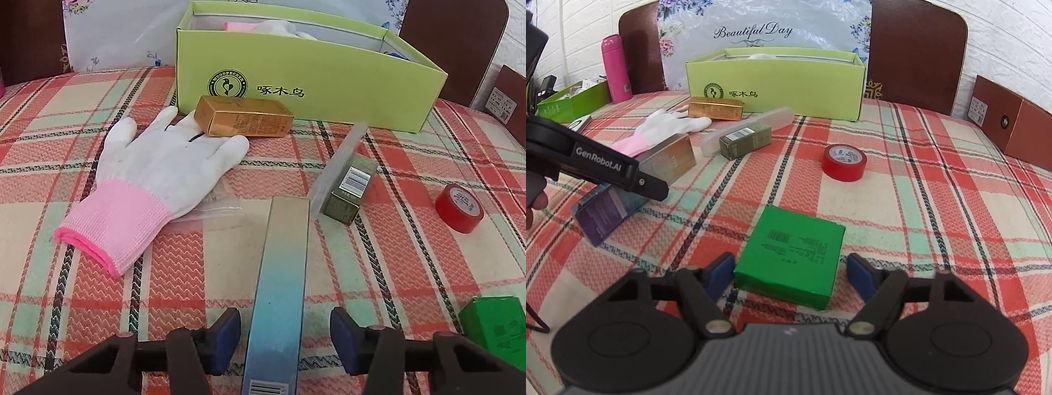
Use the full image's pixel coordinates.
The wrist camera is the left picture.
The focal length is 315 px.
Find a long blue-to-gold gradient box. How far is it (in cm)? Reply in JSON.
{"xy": [280, 281], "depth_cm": 14.2}
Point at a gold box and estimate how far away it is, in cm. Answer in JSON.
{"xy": [245, 116], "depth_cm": 24.1}
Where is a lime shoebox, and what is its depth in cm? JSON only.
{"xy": [304, 87], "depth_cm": 27.4}
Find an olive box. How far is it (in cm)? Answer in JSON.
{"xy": [350, 191], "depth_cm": 21.7}
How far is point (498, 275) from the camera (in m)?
0.231
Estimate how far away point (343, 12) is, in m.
0.348
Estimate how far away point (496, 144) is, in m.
0.398
